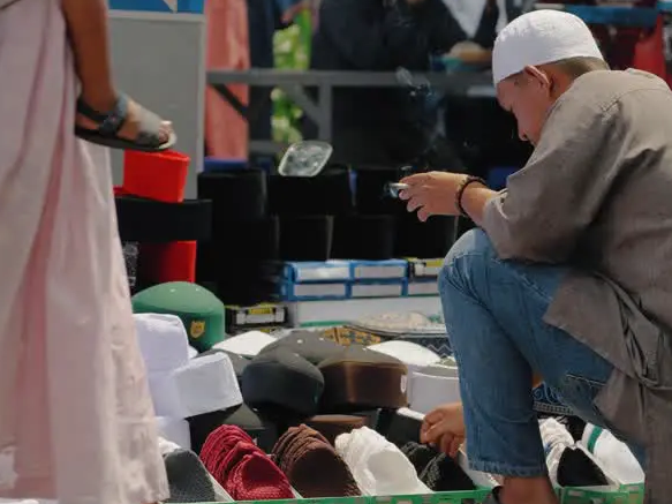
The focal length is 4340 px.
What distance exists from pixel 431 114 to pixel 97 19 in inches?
629

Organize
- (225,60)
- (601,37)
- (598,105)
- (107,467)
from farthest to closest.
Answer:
(225,60) → (601,37) → (598,105) → (107,467)

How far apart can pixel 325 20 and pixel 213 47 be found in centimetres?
372

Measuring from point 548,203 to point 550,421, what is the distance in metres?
2.02

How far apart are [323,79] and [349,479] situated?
1332 cm

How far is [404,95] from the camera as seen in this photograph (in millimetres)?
23916

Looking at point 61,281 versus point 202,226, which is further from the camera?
point 202,226

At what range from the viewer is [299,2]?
29.1 m

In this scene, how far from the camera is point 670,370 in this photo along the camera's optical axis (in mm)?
8865

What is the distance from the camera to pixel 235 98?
83.2 ft

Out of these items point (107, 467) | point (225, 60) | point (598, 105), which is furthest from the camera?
point (225, 60)

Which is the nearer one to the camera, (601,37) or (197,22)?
(197,22)

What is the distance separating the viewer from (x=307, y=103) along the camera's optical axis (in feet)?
78.3

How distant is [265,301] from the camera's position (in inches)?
613

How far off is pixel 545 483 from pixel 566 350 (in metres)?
0.40

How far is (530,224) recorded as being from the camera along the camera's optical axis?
8.97 m

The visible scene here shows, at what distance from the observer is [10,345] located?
24.4 ft

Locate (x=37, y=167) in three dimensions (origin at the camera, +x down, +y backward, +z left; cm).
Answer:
(-14, -742, 51)

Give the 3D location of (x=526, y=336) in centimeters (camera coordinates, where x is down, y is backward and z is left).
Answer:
(18, -914, -40)

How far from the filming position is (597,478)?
10.5 metres

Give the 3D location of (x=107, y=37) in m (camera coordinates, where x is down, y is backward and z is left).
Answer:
(-0.38, -7.60, 0.40)

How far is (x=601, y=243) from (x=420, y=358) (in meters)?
2.87

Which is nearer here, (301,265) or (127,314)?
(127,314)
